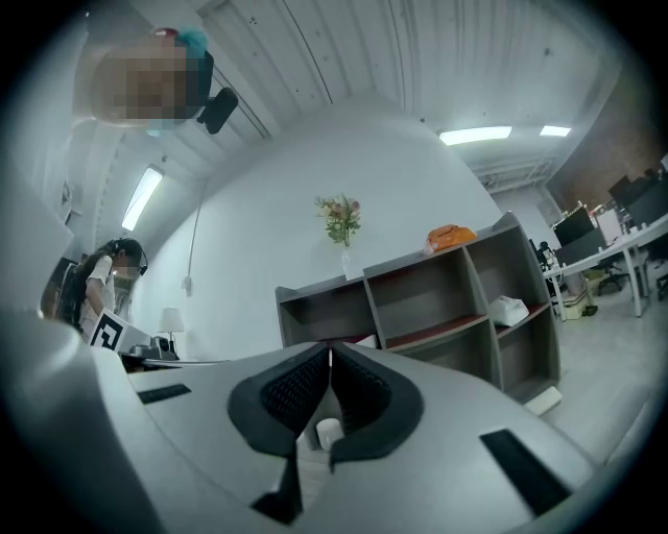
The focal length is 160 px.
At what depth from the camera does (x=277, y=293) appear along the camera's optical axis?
546 millimetres

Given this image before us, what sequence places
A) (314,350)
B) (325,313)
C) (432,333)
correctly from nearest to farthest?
1. (314,350)
2. (432,333)
3. (325,313)

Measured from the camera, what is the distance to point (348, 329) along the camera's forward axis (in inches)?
22.02

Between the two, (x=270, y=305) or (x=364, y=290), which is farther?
(x=270, y=305)

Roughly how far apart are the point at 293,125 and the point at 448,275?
66.45 inches

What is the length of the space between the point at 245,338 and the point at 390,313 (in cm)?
70.0

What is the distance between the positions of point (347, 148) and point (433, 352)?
1116mm

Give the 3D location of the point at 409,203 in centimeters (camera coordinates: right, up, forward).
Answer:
(32.9, 26.5, 62.3)

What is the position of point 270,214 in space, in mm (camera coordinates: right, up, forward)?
(-372, 298, 872)

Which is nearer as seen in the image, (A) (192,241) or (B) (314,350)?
(B) (314,350)

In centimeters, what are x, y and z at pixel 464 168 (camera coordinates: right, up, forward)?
(65.3, 48.1, 57.9)

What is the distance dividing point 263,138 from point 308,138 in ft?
2.203

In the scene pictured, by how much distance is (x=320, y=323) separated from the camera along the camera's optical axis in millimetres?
596

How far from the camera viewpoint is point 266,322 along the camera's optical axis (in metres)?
0.685

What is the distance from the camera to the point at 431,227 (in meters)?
0.568

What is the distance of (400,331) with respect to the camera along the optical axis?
50.1cm

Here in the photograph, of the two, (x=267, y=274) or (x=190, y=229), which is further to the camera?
(x=190, y=229)

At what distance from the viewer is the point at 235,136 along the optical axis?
3.992ft

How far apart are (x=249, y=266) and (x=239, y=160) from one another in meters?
1.278

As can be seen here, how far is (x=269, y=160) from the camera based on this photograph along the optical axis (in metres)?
1.077

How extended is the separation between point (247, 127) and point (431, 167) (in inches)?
67.97

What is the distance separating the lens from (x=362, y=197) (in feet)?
2.310

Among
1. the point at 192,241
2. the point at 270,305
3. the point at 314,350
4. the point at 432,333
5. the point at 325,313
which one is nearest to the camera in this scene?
the point at 314,350
